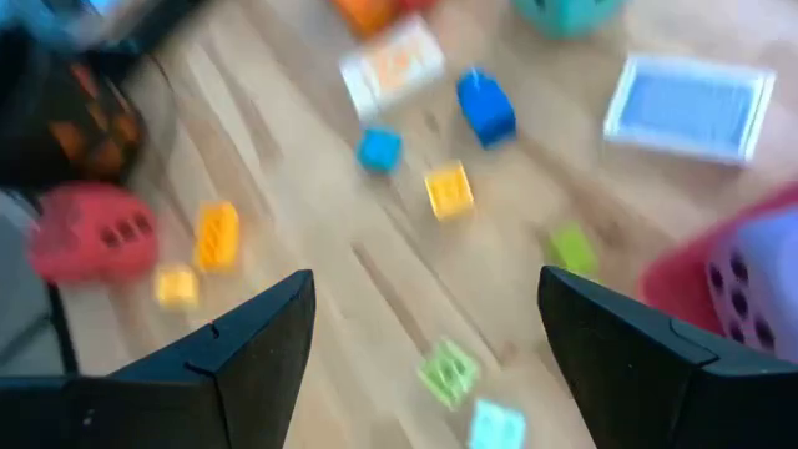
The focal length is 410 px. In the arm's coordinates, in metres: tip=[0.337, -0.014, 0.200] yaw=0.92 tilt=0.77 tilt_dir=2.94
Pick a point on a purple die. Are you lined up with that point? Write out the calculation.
Purple die: pixel (754, 281)
Spot straight below the gripper: (524, 332)
Gap right in the image ≈ 0.120 m
Gap up in the image ≈ 0.019 m
Image right, in the arm's axes = (cos(yaw), sin(yaw)) = (cos(0.92), sin(0.92)) = (0.606, 0.796)
Image up, in the arm's axes = (-sin(yaw), cos(yaw)) = (-0.796, 0.606)
Move = gap right × image right + gap up × image up = 0.120 × (0.606, 0.796) + 0.019 × (-0.796, 0.606) = (0.058, 0.107) m
Target = tip + move = (0.337, -0.014) + (0.058, 0.107) = (0.395, 0.093) m
Distance to move = √(0.058² + 0.107²) = 0.122 m
Lined up (within 0.02 m)? 0.122 ≥ 0.02, so no
